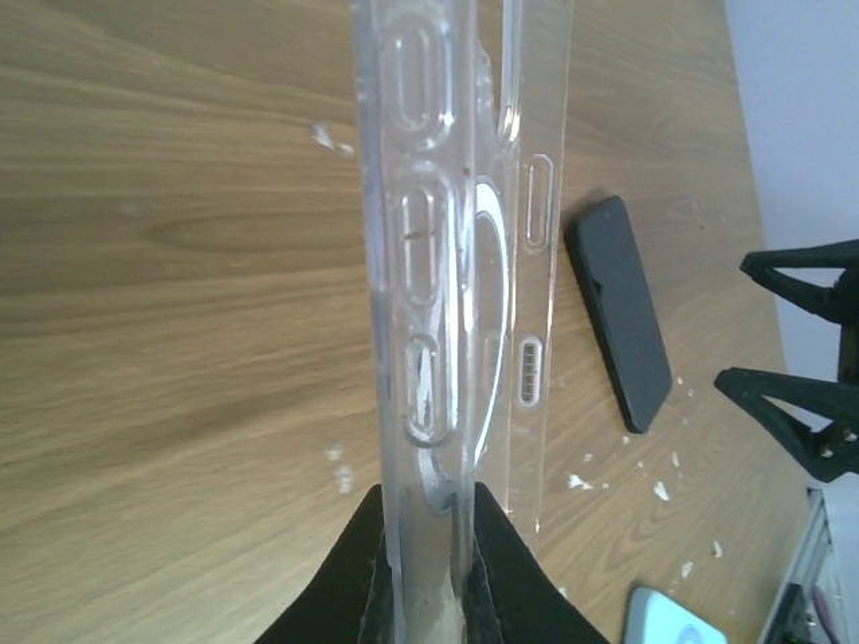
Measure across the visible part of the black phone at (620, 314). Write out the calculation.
Real size ≈ 14.6 cm
Edges: (591, 209), (651, 421)
Size in the image = √((651 − 591)² + (421 − 209)²) = 220 px
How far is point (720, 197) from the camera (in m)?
0.532
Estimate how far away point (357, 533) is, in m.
0.073
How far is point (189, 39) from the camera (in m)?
0.163
